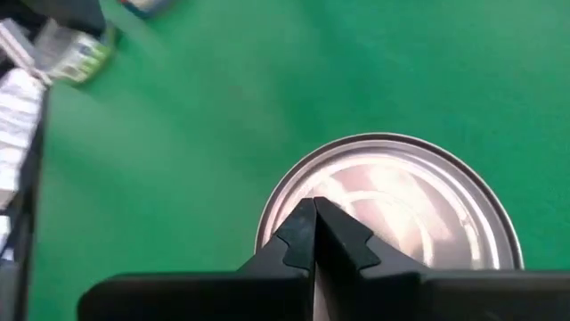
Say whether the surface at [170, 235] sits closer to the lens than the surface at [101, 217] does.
Yes
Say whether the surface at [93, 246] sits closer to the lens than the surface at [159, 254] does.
No
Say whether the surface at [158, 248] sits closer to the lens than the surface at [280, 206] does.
No
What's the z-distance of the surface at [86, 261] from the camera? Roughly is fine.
Roughly 18 centimetres
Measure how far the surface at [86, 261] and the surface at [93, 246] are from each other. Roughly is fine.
Roughly 1 centimetre
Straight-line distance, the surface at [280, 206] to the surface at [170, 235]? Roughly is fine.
Roughly 7 centimetres
